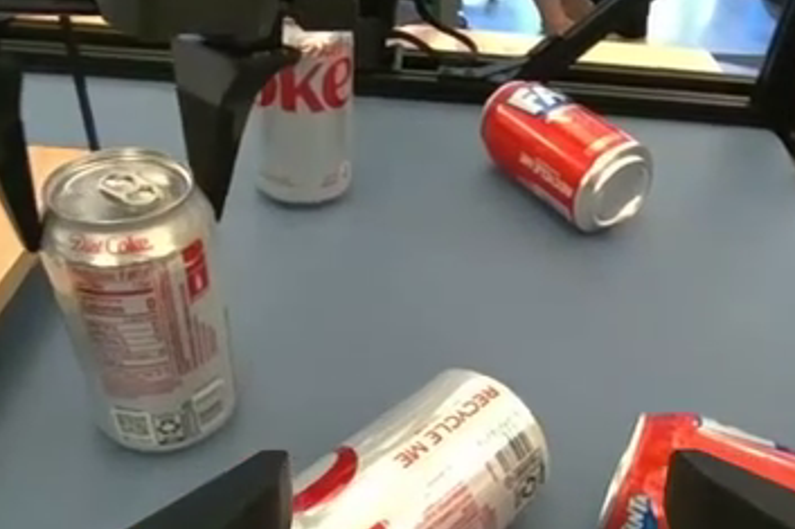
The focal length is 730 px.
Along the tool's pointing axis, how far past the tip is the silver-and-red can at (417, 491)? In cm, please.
12.2 cm.
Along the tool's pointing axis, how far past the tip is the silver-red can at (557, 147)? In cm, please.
39.2 cm.
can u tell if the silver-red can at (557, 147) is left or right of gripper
Right.
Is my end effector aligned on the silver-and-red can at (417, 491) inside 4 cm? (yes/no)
No.
